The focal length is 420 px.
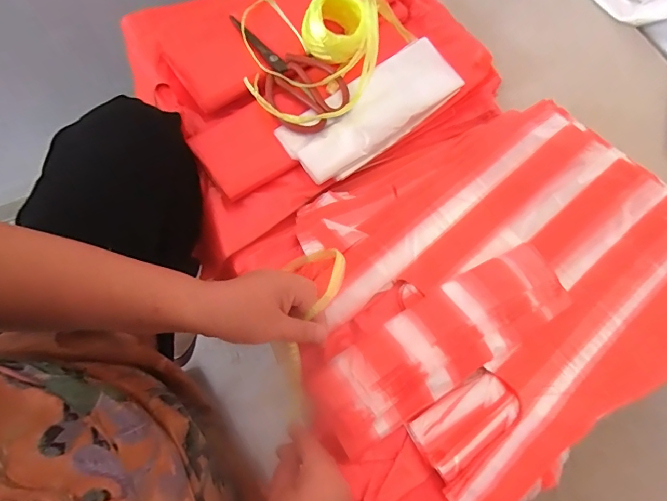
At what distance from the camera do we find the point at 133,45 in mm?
604

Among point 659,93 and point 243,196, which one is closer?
point 243,196

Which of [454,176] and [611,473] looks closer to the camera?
[454,176]

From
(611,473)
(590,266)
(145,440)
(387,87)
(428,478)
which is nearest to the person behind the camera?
(145,440)

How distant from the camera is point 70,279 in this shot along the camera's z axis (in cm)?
32.1

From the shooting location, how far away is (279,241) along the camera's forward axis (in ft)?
1.74

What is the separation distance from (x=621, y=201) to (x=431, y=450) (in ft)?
1.25

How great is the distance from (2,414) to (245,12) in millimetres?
543

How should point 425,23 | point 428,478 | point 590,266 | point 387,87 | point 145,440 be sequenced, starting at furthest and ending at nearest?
point 425,23
point 387,87
point 590,266
point 428,478
point 145,440

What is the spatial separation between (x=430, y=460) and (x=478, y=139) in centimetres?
39.8

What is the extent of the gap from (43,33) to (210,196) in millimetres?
533

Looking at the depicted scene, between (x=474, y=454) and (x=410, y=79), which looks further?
(x=410, y=79)

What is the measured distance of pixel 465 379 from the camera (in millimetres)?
461

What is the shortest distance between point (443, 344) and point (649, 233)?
305 mm

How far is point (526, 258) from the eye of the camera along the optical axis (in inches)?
19.01

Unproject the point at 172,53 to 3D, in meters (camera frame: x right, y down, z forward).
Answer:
(-0.224, -0.274, 0.580)

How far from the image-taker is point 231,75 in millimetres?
563

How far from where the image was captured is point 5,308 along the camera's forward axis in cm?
31.7

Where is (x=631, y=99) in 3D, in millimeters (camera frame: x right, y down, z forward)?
(494, -251, 691)

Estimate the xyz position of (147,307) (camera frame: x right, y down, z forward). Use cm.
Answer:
(-15.4, 4.7, 34.7)

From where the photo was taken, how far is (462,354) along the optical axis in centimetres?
43.9

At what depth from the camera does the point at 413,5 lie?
63.9 cm

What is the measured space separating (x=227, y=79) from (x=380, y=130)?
8.57 inches
